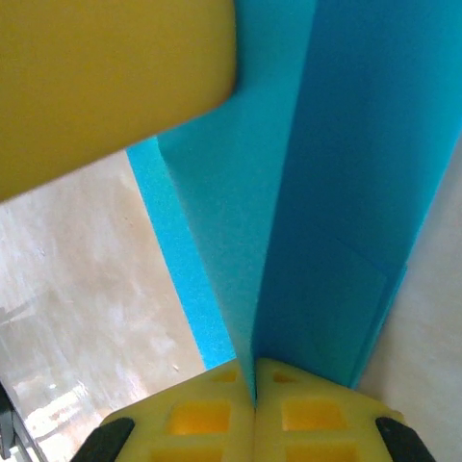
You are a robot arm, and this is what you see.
[INFO] the paper @ column 375, row 144 relative offset (hand frame) (centimetres): 2.0 to the right, 5.8 up, 0.5 back
